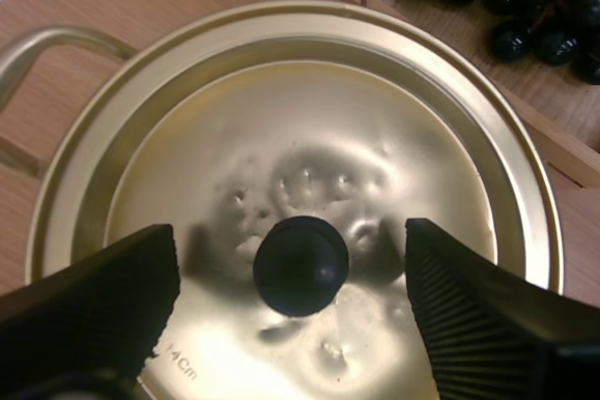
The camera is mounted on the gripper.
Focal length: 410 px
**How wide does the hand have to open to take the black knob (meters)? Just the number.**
0.023

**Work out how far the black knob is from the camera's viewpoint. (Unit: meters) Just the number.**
0.102

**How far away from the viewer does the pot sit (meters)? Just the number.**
0.136

